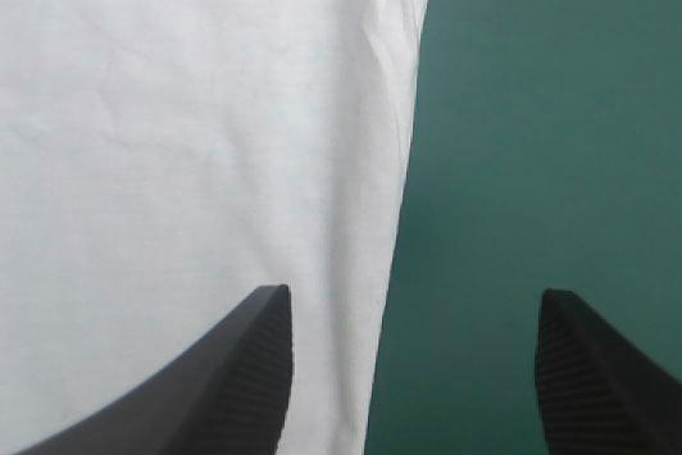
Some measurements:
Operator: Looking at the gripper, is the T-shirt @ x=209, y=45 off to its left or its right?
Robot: left
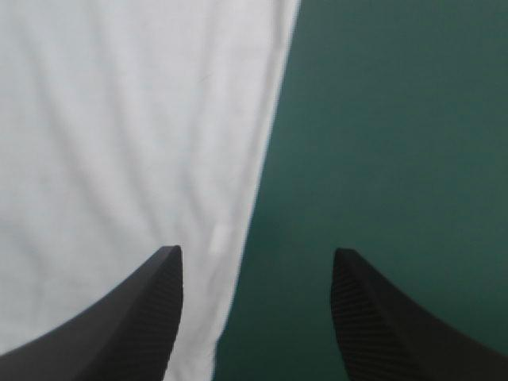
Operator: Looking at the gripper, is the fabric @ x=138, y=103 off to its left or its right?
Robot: left
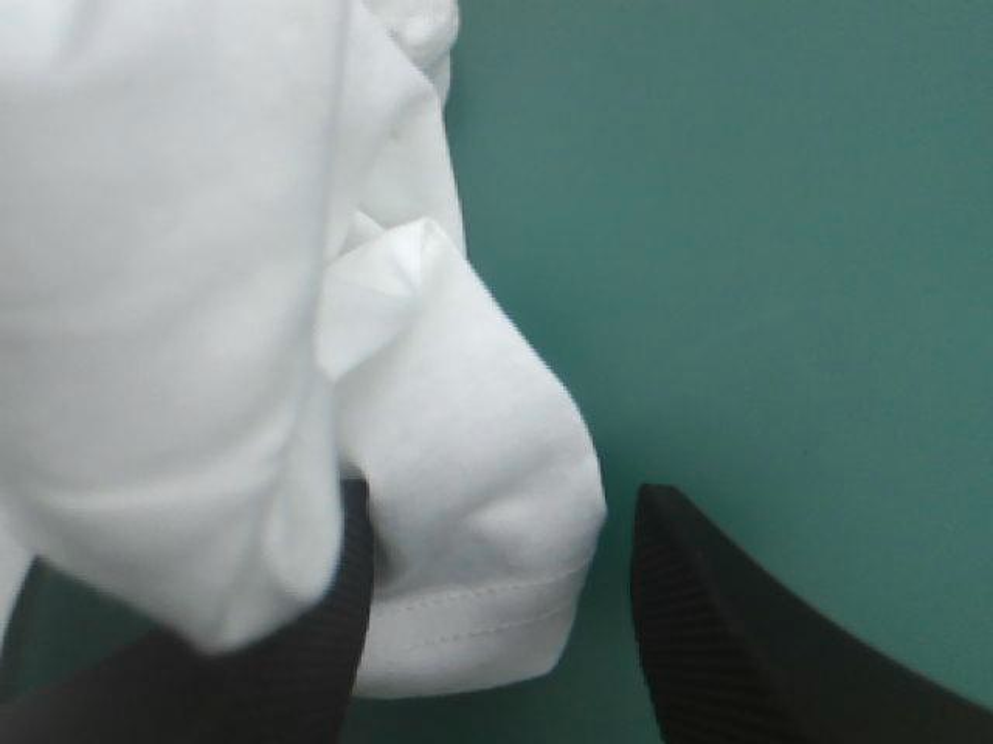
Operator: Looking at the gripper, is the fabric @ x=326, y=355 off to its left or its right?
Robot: left
